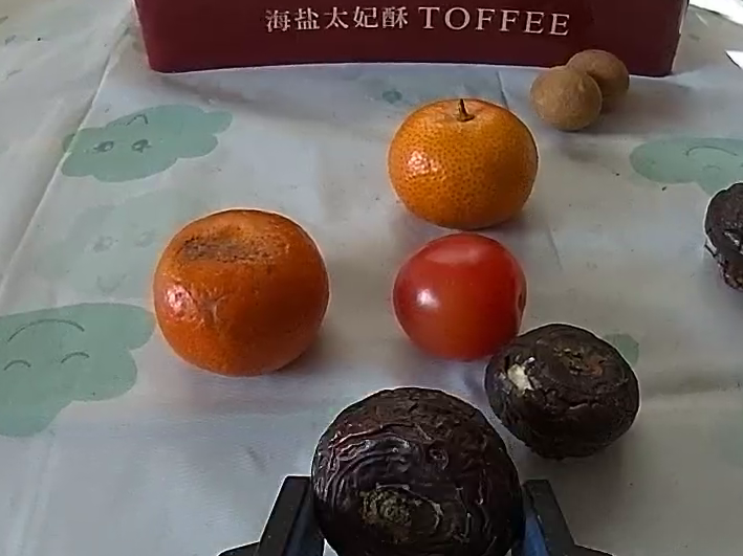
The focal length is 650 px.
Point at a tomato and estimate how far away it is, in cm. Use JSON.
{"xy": [457, 293], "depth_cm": 14.3}
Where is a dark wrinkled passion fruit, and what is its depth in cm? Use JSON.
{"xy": [414, 487], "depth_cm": 10.3}
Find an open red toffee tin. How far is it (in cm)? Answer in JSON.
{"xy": [412, 21], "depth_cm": 23.1}
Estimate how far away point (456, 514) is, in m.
0.103
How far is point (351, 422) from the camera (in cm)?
11.1
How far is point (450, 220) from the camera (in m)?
0.178
